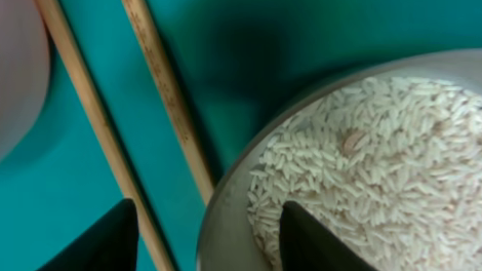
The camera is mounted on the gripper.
- what in-plane offset gets the end effector aligned with the rice in the wrist cam view
- right 59 mm and up 7 mm
- How far forward, along the gripper's axis, is the rice from the tips of the jaws?
- 20 mm
